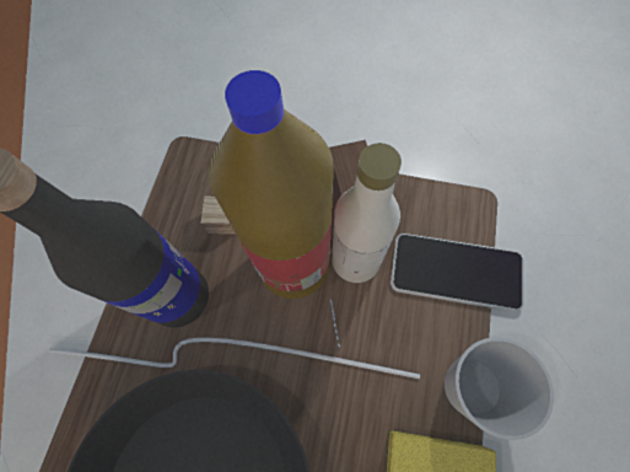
The point at column 349, row 262 is how far from the camera? I need it in millimeters. Answer in JSON.

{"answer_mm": 426}

Say whether the bottle at column 367, row 215 sits closer to the lens than the point at column 227, row 235 does. Answer in JSON.

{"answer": true}

The point at column 619, row 315 vs the point at column 176, row 282: how much deeper into the scene is the first? I need it in millimeters. Answer in JSON.

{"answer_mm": 91}

Work out which of the point at column 193, row 22 and the point at column 257, row 100 is closer to the camera. Answer in JSON.

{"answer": "point at column 257, row 100"}

Estimate the distance between the camera and the point at column 211, row 381. I need it in millimeters. Answer in JSON.

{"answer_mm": 427}

